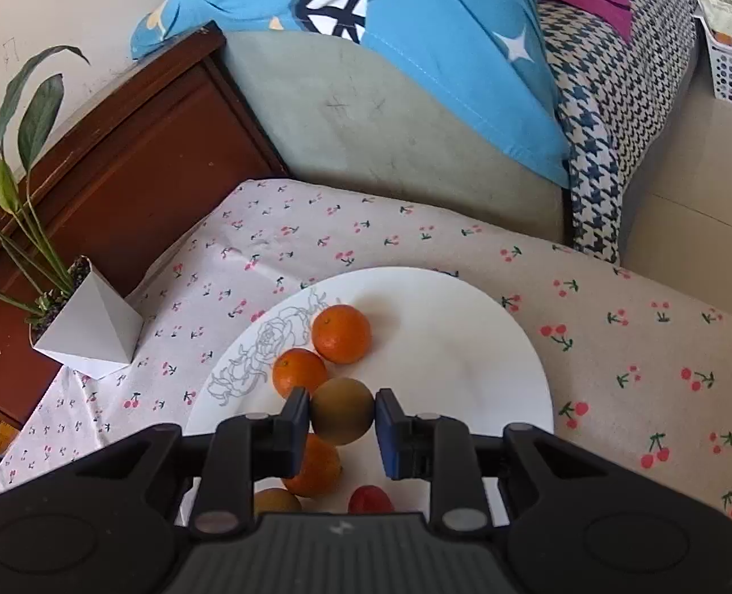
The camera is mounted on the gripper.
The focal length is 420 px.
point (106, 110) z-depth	31.0 centimeters
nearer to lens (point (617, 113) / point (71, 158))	point (71, 158)
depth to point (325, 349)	22.4 centimeters
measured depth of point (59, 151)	29.1 centimeters
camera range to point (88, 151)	31.3 centimeters
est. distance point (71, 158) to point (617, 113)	53.5 centimeters
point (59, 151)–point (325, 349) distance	30.8 centimeters
